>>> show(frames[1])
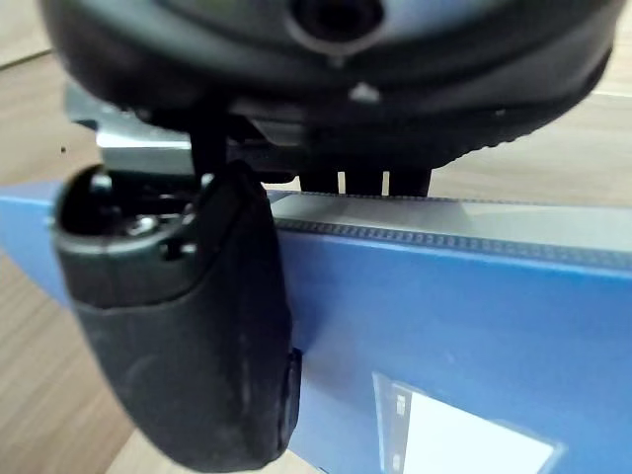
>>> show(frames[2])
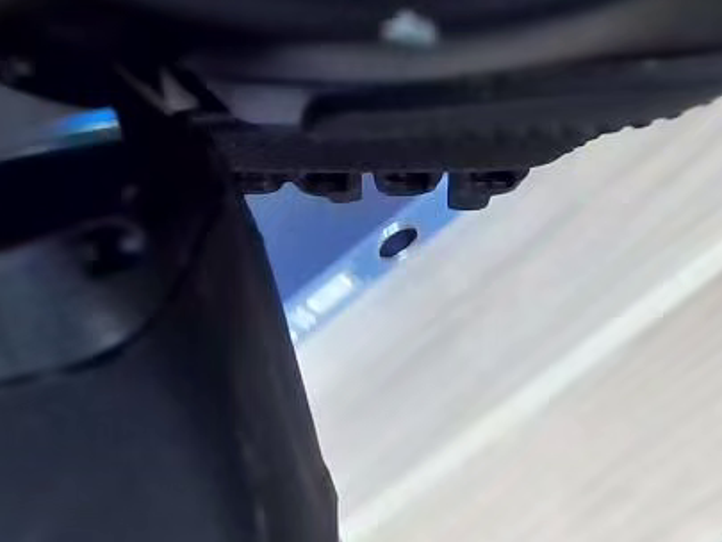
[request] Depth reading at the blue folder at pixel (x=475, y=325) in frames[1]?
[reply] ~2.8 inches
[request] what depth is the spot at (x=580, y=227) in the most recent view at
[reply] ~10.0 inches
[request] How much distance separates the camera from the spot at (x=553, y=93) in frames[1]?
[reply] ~2.4 inches
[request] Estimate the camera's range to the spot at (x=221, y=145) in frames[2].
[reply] ~2.8 inches
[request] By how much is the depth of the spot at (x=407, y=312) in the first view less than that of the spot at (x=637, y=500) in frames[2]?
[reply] 18.1 inches
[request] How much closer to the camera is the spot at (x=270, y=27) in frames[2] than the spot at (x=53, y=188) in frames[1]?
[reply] 2.0 inches
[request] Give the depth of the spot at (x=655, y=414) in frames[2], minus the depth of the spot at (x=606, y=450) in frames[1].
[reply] 19.2 inches
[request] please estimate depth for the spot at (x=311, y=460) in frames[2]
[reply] ~3.0 inches
